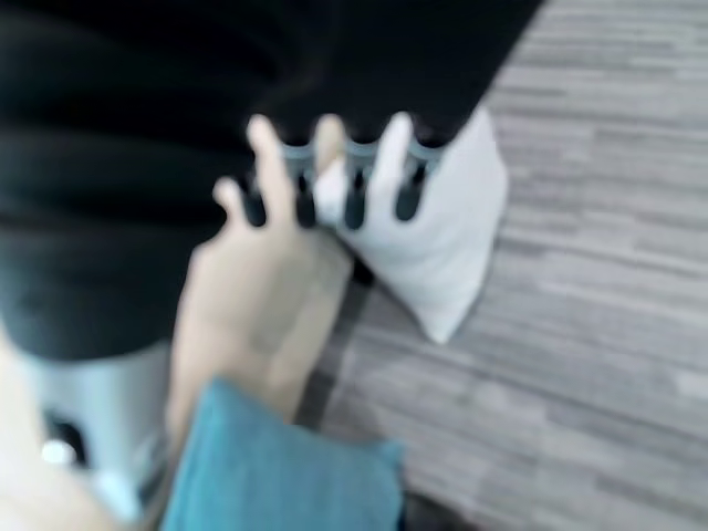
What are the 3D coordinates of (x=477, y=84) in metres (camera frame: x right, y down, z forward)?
(0.030, -0.042, 0.075)

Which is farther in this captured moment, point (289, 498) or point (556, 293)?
point (556, 293)

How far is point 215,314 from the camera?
371 mm

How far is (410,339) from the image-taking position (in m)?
0.65

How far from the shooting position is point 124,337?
0.09 m

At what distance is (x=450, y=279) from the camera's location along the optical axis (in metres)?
0.54

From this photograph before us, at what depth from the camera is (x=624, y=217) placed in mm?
633

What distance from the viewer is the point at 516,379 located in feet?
1.86

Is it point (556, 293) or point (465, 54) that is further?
point (556, 293)

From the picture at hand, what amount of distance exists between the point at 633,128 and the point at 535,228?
0.996 ft

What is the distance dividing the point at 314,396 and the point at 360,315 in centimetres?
17.6

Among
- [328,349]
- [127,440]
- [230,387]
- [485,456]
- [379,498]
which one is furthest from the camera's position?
[328,349]

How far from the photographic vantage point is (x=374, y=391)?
2.048 ft

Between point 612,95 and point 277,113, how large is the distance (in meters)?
0.98

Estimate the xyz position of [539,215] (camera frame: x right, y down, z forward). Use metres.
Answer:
(0.393, -0.131, 0.683)

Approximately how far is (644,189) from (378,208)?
0.57 m

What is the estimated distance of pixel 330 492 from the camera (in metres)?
0.35

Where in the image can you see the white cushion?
(443, 233)
